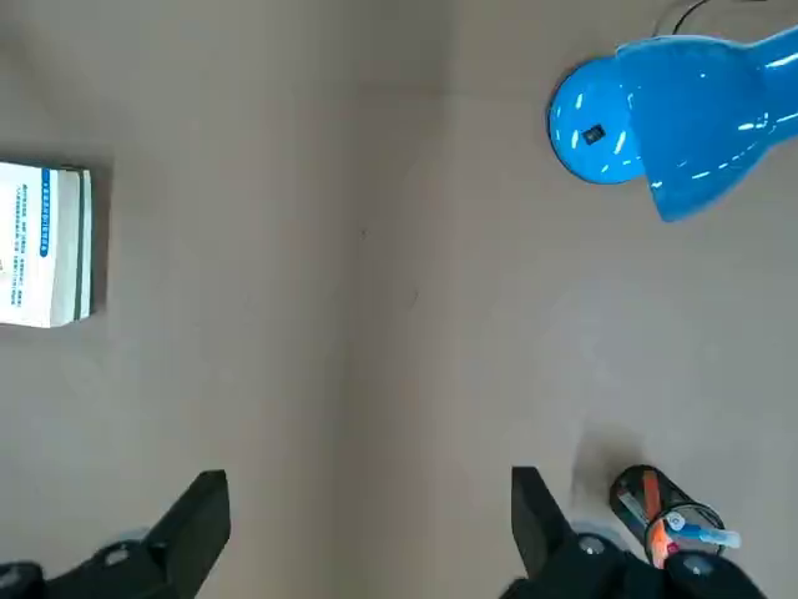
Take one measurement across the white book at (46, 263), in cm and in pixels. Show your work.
Real span ≈ 16.6 cm
Edge pixels: (46, 169), (46, 327)
Span in the image = 327 - 169 = 158 px
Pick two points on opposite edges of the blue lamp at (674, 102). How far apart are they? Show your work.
Real span ≈ 9.5 cm
Edge pixels: (670, 37), (682, 217)
Span in the image = √((682 - 670)² + (217 - 37)²) = 180 px
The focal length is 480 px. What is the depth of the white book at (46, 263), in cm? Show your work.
Depth = focal length · real span / span in the image = 480 · 16.6 / 158 = 50.4 cm
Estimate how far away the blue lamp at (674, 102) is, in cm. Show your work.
Depth = focal length · real span / span in the image = 480 · 9.5 / 180 = 25.3 cm
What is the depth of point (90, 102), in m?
0.534
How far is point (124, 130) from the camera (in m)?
0.539
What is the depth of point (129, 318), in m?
0.568
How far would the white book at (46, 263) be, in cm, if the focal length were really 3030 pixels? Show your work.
Depth = focal length · real span / span in the image = 3030 · 16.6 / 158 = 318.3 cm
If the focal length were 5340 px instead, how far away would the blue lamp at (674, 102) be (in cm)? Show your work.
Depth = focal length · real span / span in the image = 5340 · 9.5 / 180 = 281.8 cm
